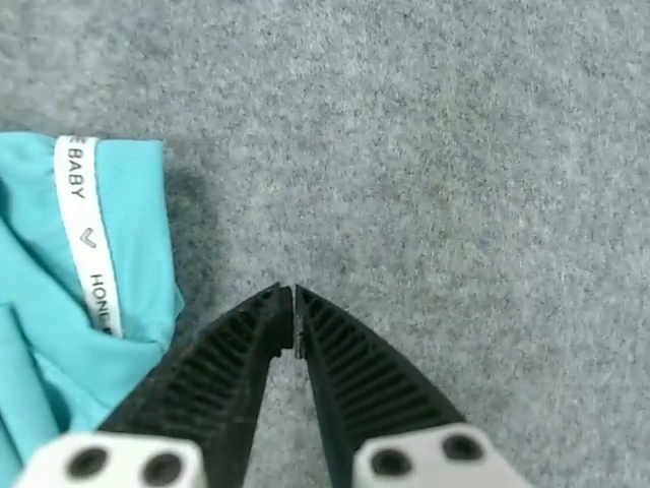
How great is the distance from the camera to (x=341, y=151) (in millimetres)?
168

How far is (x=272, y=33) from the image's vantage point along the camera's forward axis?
0.164 m

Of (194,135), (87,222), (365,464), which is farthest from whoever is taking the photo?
(194,135)

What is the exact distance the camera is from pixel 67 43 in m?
0.149

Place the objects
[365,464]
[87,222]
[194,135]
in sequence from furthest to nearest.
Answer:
[194,135] → [87,222] → [365,464]

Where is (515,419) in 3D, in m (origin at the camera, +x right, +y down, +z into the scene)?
(0.079, 0.073, 0.188)

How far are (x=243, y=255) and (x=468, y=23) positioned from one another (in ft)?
0.414

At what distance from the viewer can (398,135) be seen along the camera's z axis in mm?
174

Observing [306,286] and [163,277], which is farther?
[306,286]

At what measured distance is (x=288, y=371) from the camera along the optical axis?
6.19 inches

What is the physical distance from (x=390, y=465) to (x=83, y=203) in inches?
3.95

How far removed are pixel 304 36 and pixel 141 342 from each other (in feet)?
0.384

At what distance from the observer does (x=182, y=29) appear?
0.157 meters

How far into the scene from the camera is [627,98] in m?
0.209

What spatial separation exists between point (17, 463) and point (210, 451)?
0.079m

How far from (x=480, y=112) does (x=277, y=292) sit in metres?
0.114

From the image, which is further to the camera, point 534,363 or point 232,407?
point 534,363

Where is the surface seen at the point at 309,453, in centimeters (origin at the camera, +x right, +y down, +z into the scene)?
(-0.3, 7.3, 15.6)

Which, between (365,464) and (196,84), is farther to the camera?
(196,84)

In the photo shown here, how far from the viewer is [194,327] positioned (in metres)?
0.153

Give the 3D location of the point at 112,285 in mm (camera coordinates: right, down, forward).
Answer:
(-57, 13, 128)

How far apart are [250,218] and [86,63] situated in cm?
7.2

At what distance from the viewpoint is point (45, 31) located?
0.148 meters
